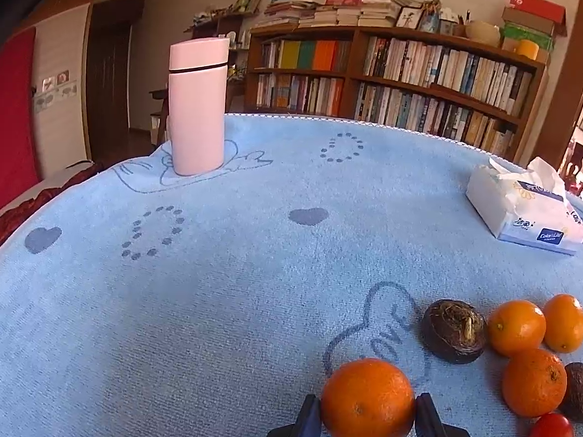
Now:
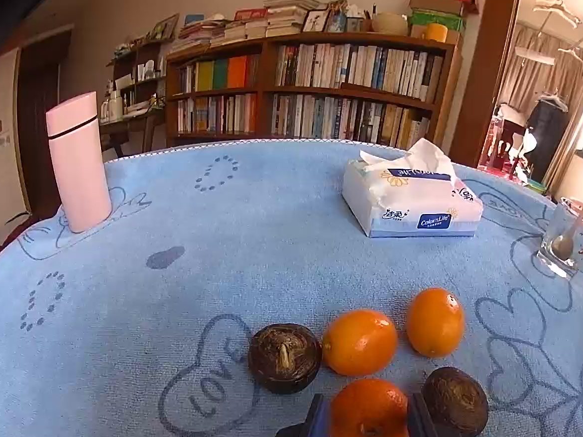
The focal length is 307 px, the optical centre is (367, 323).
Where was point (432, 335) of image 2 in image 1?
[566, 333]
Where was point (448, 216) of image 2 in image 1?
[561, 234]
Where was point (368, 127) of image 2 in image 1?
[452, 130]
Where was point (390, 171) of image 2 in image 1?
[519, 183]
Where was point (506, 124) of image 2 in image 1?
[577, 146]
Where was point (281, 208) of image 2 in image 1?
[415, 194]
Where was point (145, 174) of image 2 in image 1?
[260, 133]
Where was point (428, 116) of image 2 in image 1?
[512, 130]
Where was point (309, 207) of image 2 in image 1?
[440, 199]
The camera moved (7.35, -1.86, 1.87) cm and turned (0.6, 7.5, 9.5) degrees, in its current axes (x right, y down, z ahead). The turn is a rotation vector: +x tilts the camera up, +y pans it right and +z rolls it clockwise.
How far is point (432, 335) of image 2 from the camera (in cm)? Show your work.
In image 1: (566, 333)
Lens distortion: too large to triangulate
Depth ≈ 17.4 cm
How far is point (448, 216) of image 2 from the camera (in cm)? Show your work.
In image 1: (561, 234)
Lens distortion: too large to triangulate
Depth ≈ 27.6 cm
